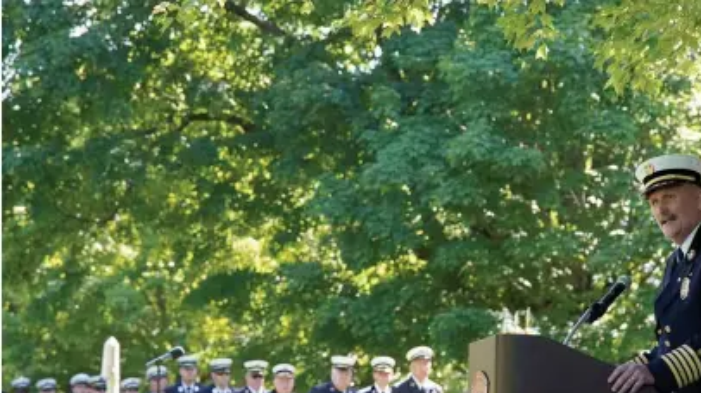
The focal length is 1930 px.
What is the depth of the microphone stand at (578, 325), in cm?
702.7
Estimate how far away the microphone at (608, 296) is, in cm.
709.0
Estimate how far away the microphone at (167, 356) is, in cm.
1856.2
